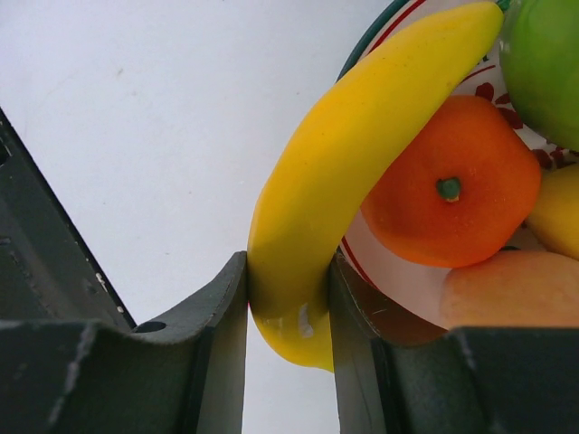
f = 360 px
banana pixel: (x=362, y=154)
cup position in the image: Not visible.
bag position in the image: No bag in this image.
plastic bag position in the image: No plastic bag in this image.
